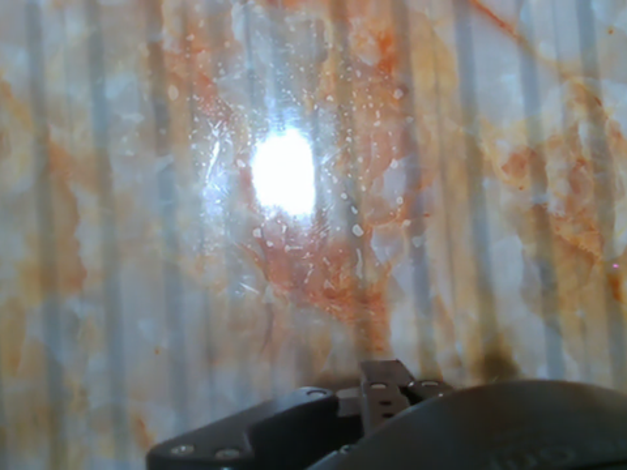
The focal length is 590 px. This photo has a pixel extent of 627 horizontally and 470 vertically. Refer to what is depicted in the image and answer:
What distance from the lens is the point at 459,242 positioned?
1.435 feet

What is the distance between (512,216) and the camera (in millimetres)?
439

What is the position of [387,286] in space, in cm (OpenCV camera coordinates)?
(5.4, 3.8, 43.5)

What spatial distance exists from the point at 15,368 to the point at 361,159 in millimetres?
296

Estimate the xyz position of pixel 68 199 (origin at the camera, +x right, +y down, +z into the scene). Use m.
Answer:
(-0.181, -0.027, 0.430)

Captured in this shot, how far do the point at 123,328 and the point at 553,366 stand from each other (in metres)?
0.313

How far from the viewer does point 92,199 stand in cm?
43.1

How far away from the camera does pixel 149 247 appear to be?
430mm

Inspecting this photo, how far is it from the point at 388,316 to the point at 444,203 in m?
0.093

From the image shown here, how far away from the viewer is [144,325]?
427 mm

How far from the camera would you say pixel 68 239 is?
1.407 feet

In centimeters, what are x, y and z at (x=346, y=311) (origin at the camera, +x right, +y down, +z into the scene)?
(2.4, 5.6, 43.3)

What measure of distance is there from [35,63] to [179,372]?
254mm

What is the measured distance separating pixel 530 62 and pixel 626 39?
72mm

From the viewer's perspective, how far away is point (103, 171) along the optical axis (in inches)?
17.01

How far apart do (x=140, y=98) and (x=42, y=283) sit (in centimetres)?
15.5

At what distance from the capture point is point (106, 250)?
0.429 m

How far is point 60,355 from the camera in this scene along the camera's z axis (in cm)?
42.5
